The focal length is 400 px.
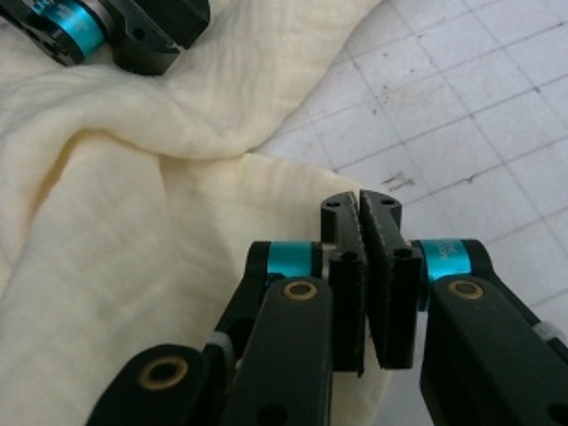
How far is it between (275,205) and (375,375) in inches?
1.91

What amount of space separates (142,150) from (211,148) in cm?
2.4

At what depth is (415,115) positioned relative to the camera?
127mm

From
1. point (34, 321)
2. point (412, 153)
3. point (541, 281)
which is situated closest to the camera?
point (34, 321)

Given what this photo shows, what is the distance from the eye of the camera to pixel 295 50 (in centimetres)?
13.2

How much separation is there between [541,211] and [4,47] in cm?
19.2

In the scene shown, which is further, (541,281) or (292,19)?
(292,19)

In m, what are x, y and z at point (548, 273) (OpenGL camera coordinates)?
(0.070, -0.016, -0.101)

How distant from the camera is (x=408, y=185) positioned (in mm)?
118

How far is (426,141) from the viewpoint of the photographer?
122mm

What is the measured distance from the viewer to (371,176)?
0.121 m

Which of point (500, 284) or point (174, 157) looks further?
point (174, 157)

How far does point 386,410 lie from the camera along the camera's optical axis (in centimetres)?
9.5

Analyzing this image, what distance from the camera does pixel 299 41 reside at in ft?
0.433

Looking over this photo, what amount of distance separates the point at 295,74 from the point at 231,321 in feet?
0.307

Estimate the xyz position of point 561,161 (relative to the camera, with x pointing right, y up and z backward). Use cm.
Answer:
(8.2, 1.5, -11.2)

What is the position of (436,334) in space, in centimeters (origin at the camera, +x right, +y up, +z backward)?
(2.5, -2.0, -6.5)

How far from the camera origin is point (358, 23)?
146mm

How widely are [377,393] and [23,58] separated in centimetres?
15.8

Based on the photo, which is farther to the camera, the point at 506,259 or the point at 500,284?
the point at 506,259

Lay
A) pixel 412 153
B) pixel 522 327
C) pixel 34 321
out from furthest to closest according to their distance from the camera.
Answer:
1. pixel 412 153
2. pixel 34 321
3. pixel 522 327

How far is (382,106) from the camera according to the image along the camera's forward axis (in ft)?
0.427

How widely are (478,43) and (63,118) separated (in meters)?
0.129
